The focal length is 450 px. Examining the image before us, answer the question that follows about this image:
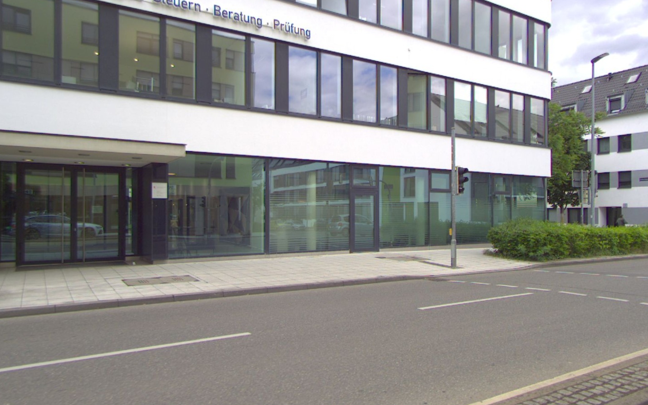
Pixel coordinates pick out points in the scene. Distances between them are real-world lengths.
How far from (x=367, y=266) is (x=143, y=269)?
20.9 feet

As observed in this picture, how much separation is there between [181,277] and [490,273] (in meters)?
8.58

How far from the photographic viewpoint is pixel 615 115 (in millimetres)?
37062

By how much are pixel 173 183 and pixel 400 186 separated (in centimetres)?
3164

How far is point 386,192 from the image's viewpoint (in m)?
61.1

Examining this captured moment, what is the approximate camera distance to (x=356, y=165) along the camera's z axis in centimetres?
1663

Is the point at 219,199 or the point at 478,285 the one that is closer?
the point at 478,285

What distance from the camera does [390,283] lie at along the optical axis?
11.1 meters

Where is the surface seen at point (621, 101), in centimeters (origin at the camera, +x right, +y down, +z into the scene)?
(2319, -760, 3651)

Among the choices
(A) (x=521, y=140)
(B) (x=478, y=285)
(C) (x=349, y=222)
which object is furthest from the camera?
(A) (x=521, y=140)

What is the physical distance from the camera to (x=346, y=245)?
1656 centimetres

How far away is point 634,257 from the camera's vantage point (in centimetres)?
1788

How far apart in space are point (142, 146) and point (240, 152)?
3699 millimetres

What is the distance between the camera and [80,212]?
1273cm

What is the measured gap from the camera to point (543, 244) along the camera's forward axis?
53.2ft

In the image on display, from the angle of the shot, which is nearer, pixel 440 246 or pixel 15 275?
pixel 15 275

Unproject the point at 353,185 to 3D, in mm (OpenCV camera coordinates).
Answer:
(1049, -585, 16537)

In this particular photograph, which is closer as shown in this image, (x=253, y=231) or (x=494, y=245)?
(x=494, y=245)

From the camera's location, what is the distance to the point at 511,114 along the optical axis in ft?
82.0

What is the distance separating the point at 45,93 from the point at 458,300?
35.5 ft

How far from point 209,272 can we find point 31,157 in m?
5.05

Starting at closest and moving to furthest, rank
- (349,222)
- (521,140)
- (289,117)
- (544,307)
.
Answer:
(544,307) → (289,117) → (349,222) → (521,140)

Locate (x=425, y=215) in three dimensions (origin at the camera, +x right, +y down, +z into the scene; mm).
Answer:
(4975, 627, 22417)
